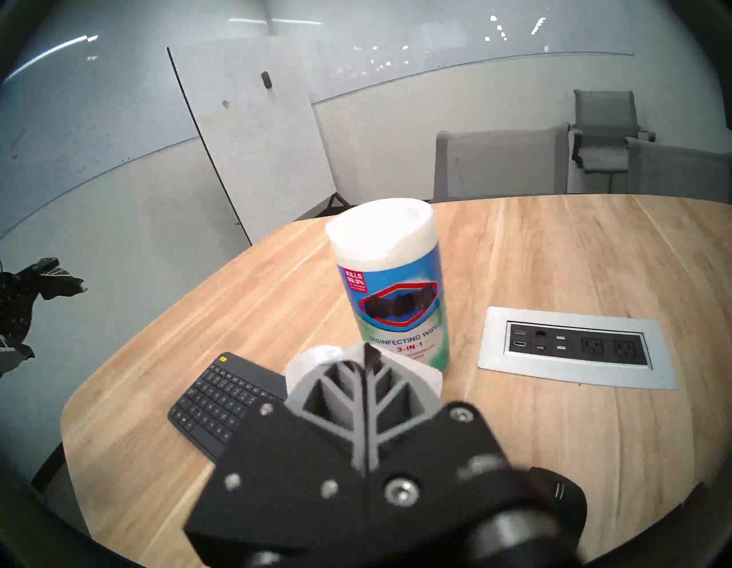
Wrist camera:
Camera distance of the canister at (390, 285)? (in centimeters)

About 24.8 centimeters from the camera.

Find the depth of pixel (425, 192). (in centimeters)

I'd estimate 262.2 centimeters.

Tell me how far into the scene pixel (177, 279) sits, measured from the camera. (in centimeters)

About 183.6 centimeters from the camera.

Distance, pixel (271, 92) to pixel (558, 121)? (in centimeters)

Close to 224.0 centimeters.

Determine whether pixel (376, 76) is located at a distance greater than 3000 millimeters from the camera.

No.

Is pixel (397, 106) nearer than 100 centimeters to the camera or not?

No.

